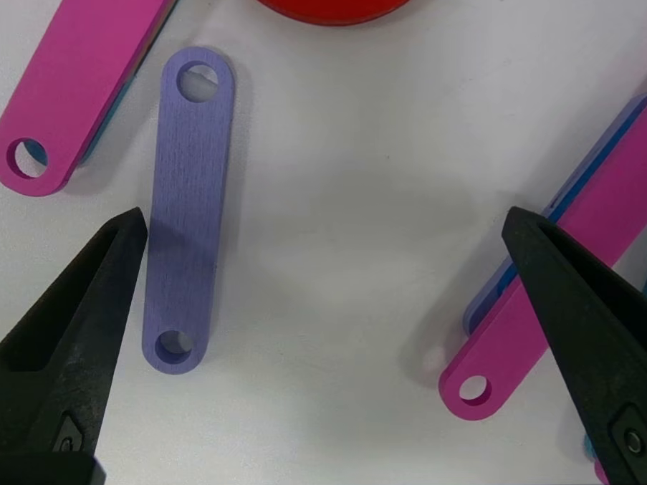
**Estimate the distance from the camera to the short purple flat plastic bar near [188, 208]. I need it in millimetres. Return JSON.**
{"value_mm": 120}

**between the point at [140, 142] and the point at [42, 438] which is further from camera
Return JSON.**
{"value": "point at [140, 142]"}

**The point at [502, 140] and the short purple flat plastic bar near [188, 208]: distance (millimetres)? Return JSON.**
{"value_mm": 91}

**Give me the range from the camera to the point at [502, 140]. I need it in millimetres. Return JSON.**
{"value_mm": 136}

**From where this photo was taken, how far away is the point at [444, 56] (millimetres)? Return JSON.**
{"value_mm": 129}

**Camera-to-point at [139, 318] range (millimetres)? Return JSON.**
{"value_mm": 131}

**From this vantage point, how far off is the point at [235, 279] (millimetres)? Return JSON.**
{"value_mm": 133}

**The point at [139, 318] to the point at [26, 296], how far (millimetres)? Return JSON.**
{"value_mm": 32}

